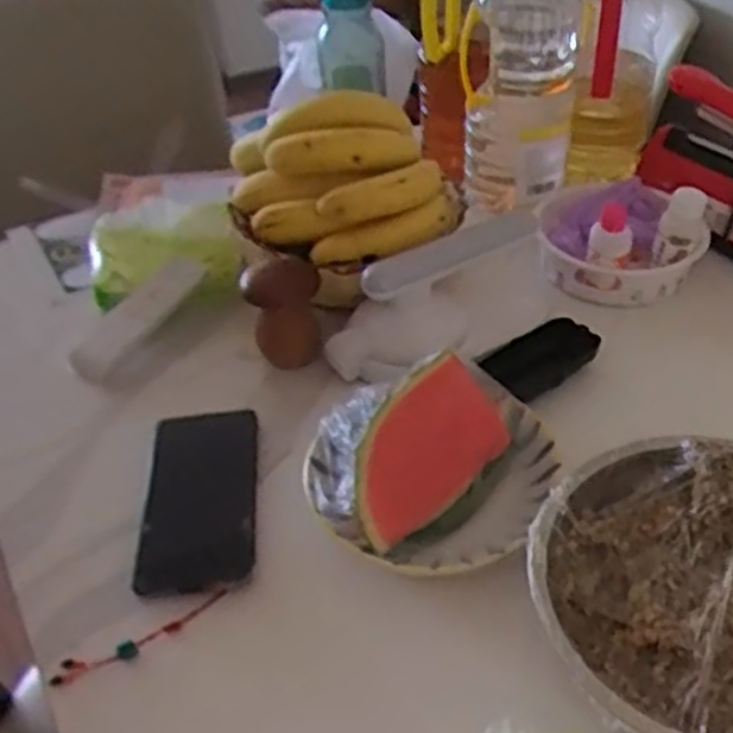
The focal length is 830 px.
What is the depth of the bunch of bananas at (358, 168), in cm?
72.2
